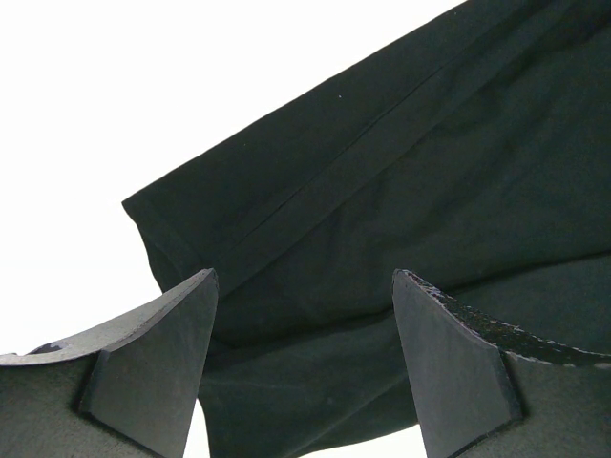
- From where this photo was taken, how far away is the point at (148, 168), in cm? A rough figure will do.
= 32
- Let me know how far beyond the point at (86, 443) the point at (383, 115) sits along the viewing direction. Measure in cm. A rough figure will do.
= 22
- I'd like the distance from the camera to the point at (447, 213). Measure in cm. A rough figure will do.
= 30
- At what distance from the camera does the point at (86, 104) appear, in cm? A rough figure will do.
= 32
